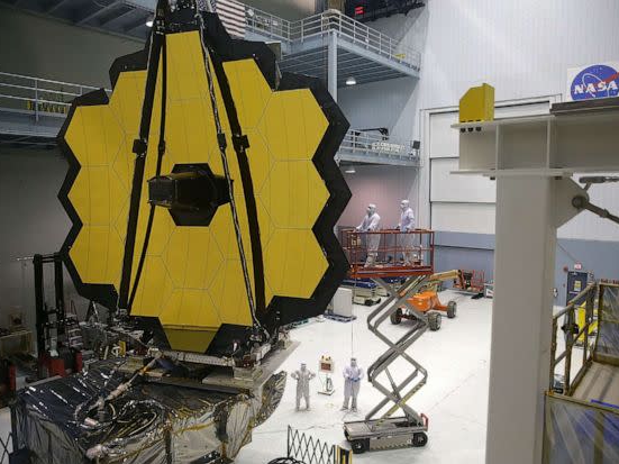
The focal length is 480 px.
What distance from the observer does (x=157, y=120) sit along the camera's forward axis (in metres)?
5.11

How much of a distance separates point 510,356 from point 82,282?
4.89 metres

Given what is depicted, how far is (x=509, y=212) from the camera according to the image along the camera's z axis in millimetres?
4999

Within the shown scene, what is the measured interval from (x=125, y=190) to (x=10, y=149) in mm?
10582

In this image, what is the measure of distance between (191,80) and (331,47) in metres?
14.6

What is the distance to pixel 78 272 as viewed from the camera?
5.60m

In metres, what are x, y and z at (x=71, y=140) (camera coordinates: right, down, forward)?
(-2.80, -1.07, 5.51)

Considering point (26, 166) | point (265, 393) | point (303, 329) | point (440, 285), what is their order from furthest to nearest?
point (440, 285)
point (303, 329)
point (26, 166)
point (265, 393)

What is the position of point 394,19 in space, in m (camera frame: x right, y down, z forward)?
(4.35, -10.86, 24.43)

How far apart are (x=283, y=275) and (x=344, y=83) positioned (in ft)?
74.1

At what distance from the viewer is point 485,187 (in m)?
22.1

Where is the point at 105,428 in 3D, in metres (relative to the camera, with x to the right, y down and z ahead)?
(-2.05, 1.97, 4.72)

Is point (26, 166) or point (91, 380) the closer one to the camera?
point (91, 380)

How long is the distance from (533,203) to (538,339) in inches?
54.1

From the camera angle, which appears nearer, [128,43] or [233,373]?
[233,373]

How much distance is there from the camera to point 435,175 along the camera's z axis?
23.8m

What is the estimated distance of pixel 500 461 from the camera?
5.06 meters

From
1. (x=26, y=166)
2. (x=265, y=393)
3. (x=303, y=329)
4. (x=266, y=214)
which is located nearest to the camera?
(x=266, y=214)

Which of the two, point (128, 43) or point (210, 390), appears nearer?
point (210, 390)

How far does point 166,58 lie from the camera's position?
491cm

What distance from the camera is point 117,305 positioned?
5.47 metres

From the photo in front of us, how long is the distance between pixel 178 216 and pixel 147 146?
81cm

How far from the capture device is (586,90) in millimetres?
19317
